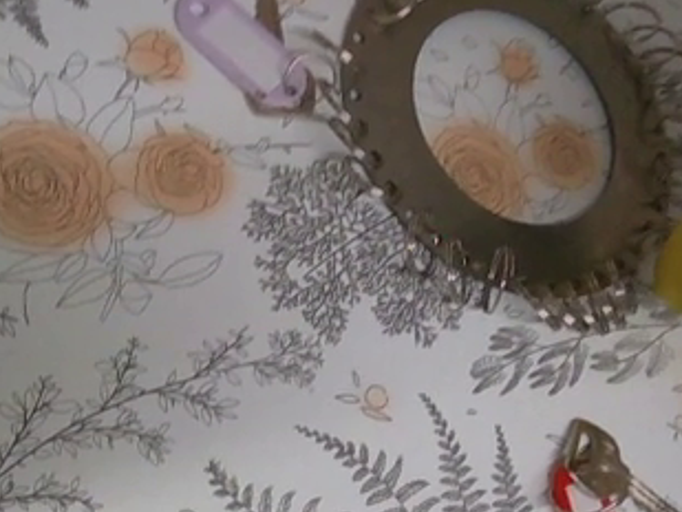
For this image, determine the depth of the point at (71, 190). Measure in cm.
24
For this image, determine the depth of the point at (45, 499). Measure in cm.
21
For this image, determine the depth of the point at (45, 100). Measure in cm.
25
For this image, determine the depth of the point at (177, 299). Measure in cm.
25
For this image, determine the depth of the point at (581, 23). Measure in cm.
35
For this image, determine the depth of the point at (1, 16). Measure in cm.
25
